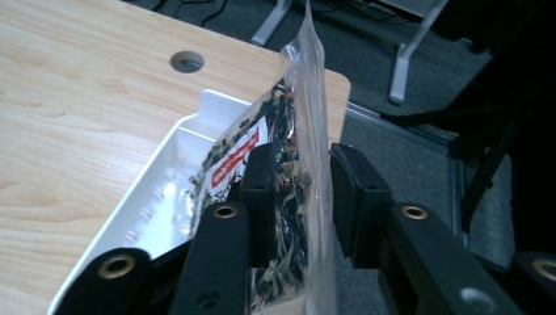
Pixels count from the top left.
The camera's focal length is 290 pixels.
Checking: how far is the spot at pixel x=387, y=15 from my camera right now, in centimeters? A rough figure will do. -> Approx. 176 centimeters
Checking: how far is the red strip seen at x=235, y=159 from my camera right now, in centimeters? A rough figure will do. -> Approx. 19 centimeters
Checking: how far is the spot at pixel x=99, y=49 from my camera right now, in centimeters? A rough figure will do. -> Approx. 41 centimeters
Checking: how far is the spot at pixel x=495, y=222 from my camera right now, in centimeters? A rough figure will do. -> Approx. 111 centimeters
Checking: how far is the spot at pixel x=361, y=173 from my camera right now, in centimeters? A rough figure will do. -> Approx. 8 centimeters
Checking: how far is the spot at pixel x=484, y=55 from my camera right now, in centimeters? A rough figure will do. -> Approx. 170 centimeters
